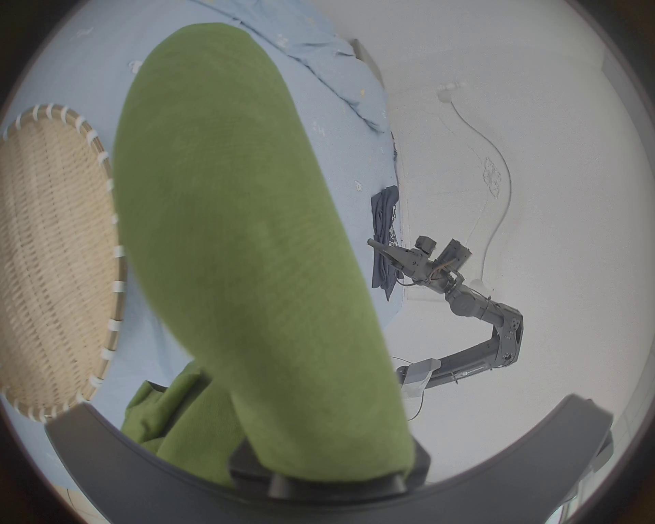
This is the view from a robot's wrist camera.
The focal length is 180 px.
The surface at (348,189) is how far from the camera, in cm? 51.0 centimeters
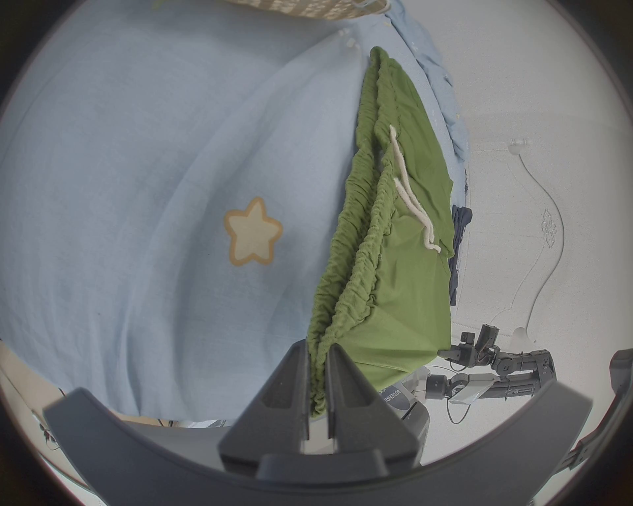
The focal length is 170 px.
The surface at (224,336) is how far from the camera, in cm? 8.4 centimeters
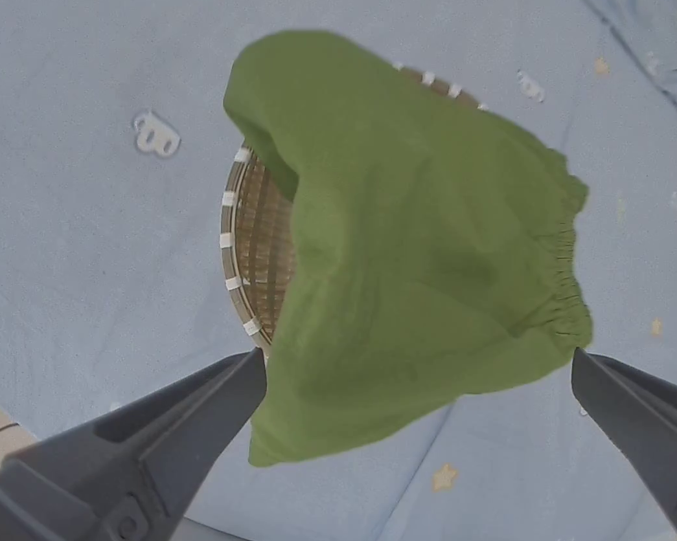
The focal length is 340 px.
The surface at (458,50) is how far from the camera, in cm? 31.6 centimeters
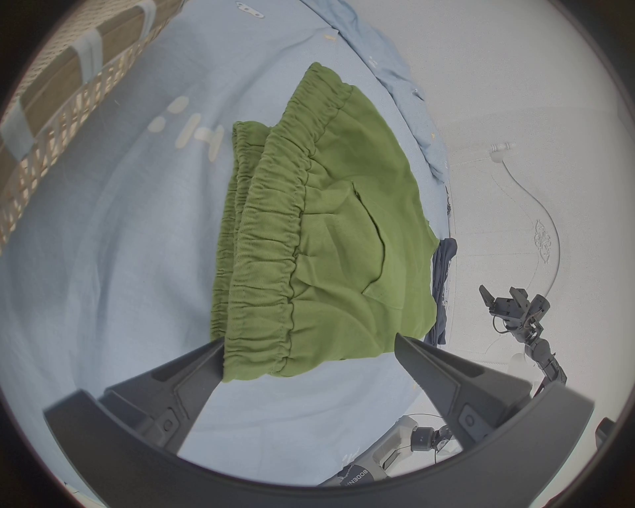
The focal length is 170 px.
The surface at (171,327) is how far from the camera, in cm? 7.2 centimeters
